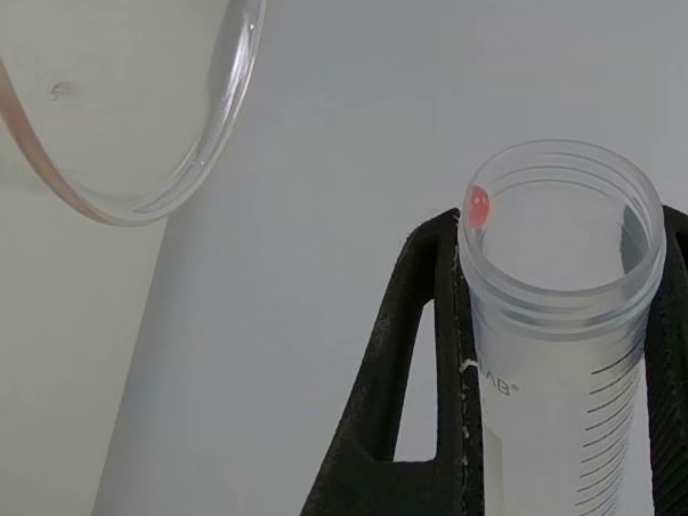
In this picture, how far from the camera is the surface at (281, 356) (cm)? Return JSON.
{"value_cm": 37.2}
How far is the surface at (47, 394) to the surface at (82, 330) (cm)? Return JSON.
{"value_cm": 2.9}
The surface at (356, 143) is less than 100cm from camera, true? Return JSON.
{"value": true}
